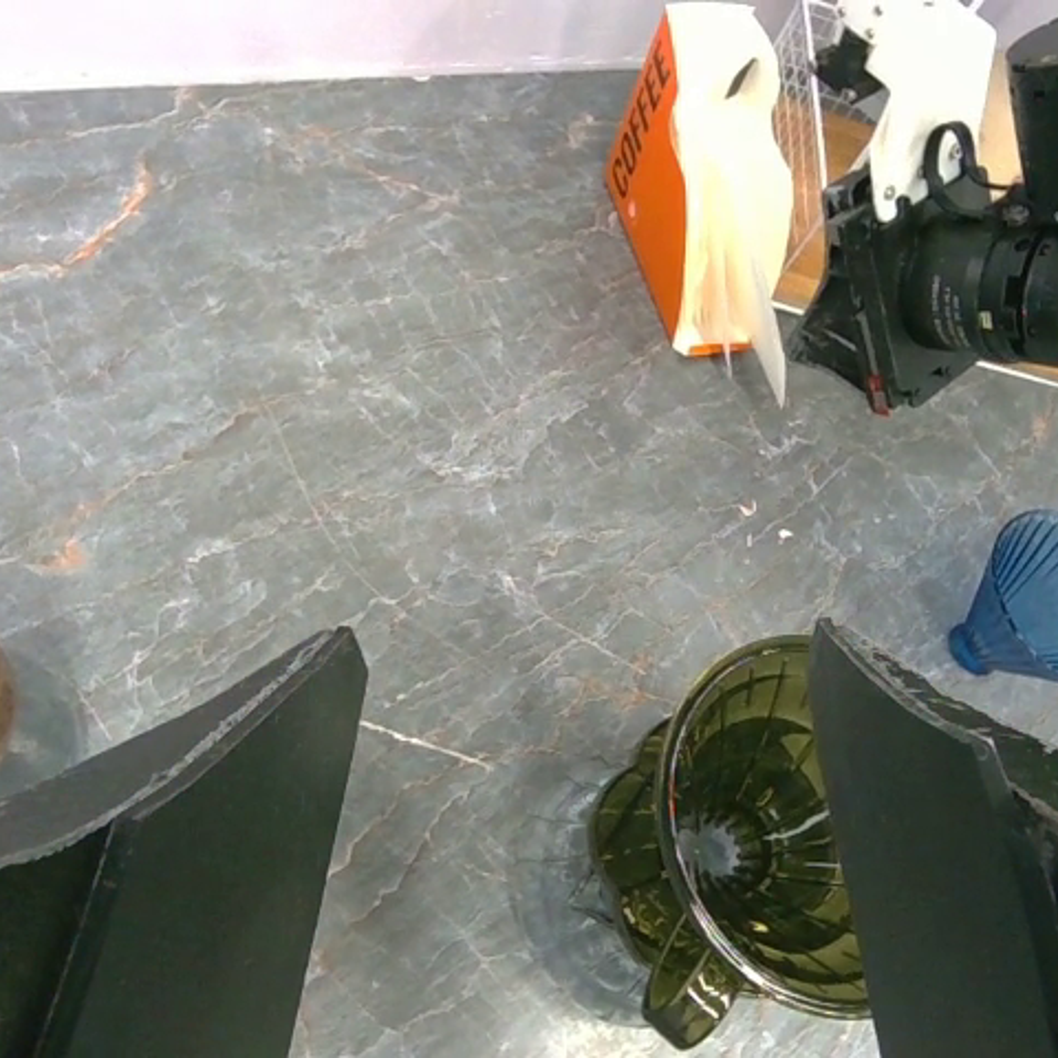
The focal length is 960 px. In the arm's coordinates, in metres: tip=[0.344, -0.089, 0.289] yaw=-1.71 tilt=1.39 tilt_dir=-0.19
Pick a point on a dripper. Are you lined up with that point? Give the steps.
Dripper: pixel (750, 827)
Where the gripper would land if lowered vertically: (391, 899)
Error right in the image ≈ 0.115 m
Error up in the image ≈ 0.016 m
Image right, in the arm's axes = (cos(yaw), sin(yaw)) = (cos(-1.71), sin(-1.71)) = (-0.139, -0.990)
Image up, in the arm's axes = (-sin(yaw), cos(yaw)) = (0.990, -0.139)
Move = error right × image right + error up × image up = 0.115 × (-0.139, -0.990) + 0.016 × (0.990, -0.139) = (0.000, -0.116) m
New position = tip + move = (0.344, -0.089) + (0.000, -0.116) = (0.344, -0.205) m
Distance to move = √(0.000² + (-0.116)²) = 0.116 m
Lined up (within 0.02 m)? 0.116 ≥ 0.02, so no
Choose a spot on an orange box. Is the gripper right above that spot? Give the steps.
Orange box: pixel (646, 155)
Where the gripper would land if lowered vertically: (391, 899)
Error right in the image ≈ 0.093 m
Error up in the image ≈ 0.385 m
Image right, in the arm's axes = (cos(yaw), sin(yaw)) = (cos(-1.71), sin(-1.71)) = (-0.139, -0.990)
Image up, in the arm's axes = (-sin(yaw), cos(yaw)) = (0.990, -0.139)
Move = error right × image right + error up × image up = 0.093 × (-0.139, -0.990) + 0.385 × (0.990, -0.139) = (0.368, -0.146) m
New position = tip + move = (0.344, -0.089) + (0.368, -0.146) = (0.712, -0.235) m
Distance to move = √(0.368² + (-0.146)²) = 0.396 m
Lined up (within 0.02 m)? 0.396 ≥ 0.02, so no
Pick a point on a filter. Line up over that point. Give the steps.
Filter: pixel (735, 221)
Where the gripper would land if lowered vertically: (391, 899)
Error right in the image ≈ 0.136 m
Error up in the image ≈ 0.333 m
Image right, in the arm's axes = (cos(yaw), sin(yaw)) = (cos(-1.71), sin(-1.71)) = (-0.139, -0.990)
Image up, in the arm's axes = (-sin(yaw), cos(yaw)) = (0.990, -0.139)
Move = error right × image right + error up × image up = 0.136 × (-0.139, -0.990) + 0.333 × (0.990, -0.139) = (0.311, -0.181) m
New position = tip + move = (0.344, -0.089) + (0.311, -0.181) = (0.655, -0.270) m
Distance to move = √(0.311² + (-0.181)²) = 0.360 m
Lined up before moving (within 0.02 m)? 0.360 ≥ 0.02, so no
